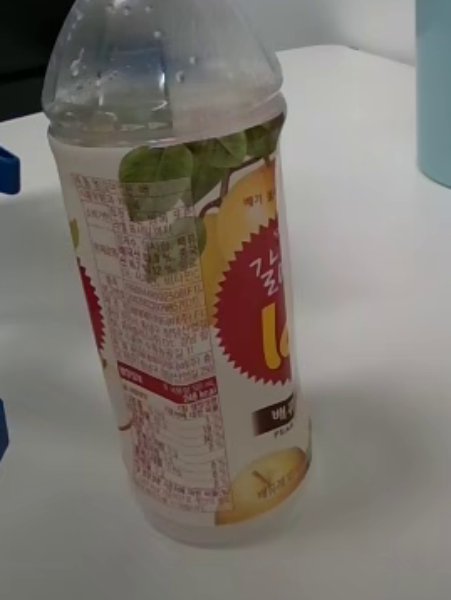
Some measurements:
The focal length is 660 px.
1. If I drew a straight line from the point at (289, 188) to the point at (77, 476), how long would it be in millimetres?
Between the point at (289, 188) and the point at (77, 476), the distance is 287 mm.
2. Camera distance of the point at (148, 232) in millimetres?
The distance between the camera and the point at (148, 232) comes out to 169 mm.
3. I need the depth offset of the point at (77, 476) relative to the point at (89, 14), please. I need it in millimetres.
The camera's distance to the point at (77, 476) is greater than its distance to the point at (89, 14) by 103 mm.
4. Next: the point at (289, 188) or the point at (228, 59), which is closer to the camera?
Looking at the point at (289, 188) and the point at (228, 59), what sits nearer the lens is the point at (228, 59).
